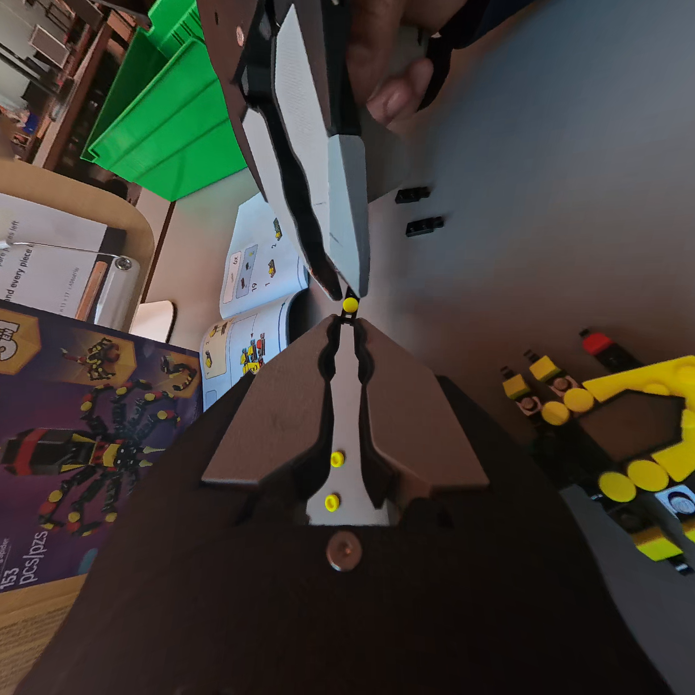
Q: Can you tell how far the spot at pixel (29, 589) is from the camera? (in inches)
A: It's 6.1 inches away.
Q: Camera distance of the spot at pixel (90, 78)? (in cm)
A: Approximately 132.1 centimetres.
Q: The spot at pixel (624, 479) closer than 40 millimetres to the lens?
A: nope
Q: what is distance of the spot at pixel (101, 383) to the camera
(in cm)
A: About 18.8 centimetres from the camera.
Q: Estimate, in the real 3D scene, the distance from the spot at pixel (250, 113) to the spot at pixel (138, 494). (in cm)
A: The distance is about 16.4 centimetres.
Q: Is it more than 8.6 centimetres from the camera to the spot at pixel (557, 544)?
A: nope
